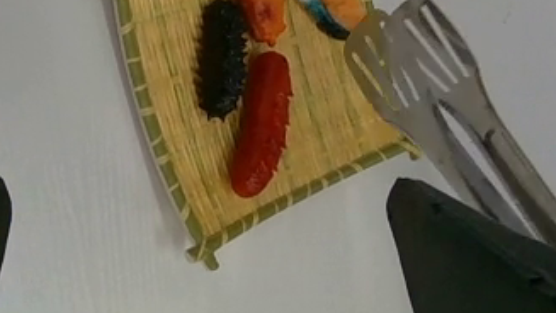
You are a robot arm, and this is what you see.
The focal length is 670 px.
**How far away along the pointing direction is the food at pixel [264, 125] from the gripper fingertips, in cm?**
about 18.0 cm

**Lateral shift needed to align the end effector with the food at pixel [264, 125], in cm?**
3.4 cm to the right

